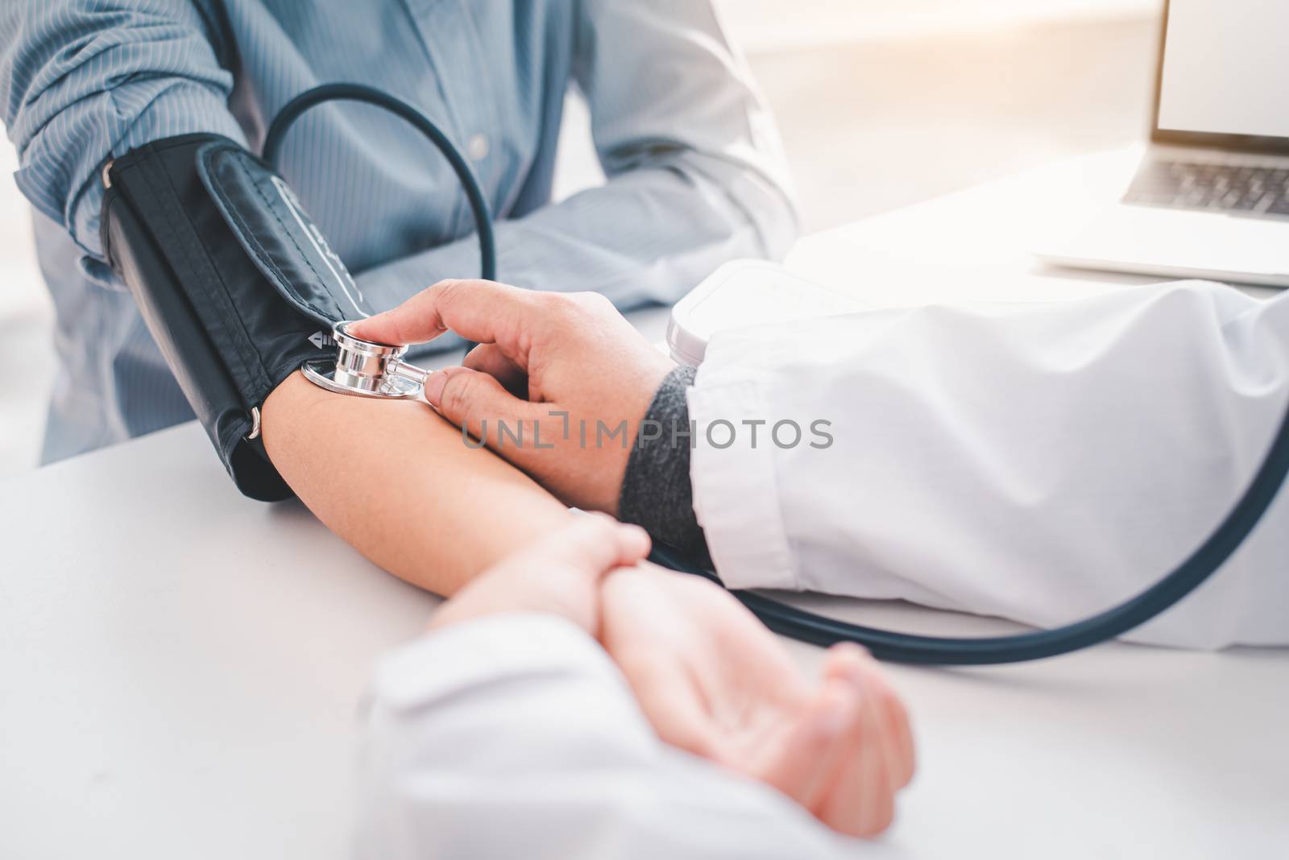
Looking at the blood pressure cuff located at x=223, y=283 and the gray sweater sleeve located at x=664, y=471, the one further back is the blood pressure cuff.
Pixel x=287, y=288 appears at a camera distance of 53.6 cm.
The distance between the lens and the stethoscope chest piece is 51.5 cm.
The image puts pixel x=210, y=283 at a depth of 54.0 cm.
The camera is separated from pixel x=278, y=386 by 51.6 cm.
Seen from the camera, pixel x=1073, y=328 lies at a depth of 44.0 cm.
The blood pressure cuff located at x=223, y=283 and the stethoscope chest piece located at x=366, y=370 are 7.8 cm apart.
